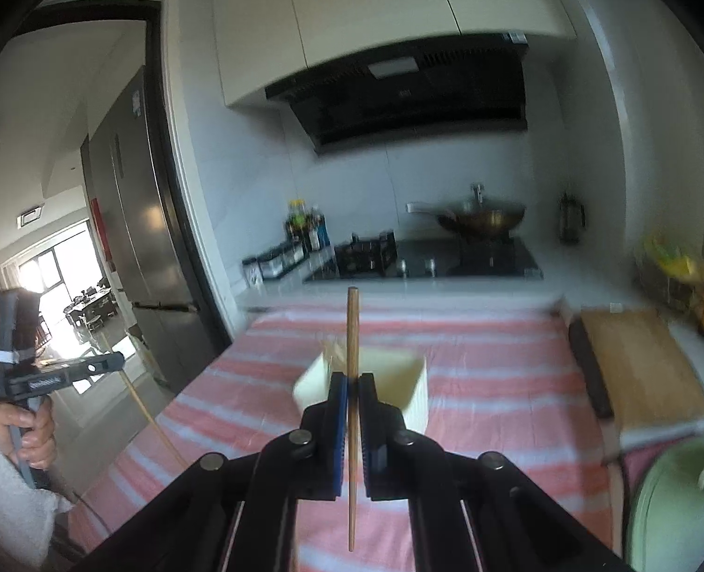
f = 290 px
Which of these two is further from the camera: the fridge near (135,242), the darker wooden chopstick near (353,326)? the fridge
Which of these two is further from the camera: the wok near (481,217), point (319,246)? point (319,246)
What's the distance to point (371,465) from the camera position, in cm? 7.1 centimetres
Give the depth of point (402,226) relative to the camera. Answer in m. 1.250 metres
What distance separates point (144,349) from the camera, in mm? 1605 millimetres
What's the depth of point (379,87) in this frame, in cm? 85.8 centimetres
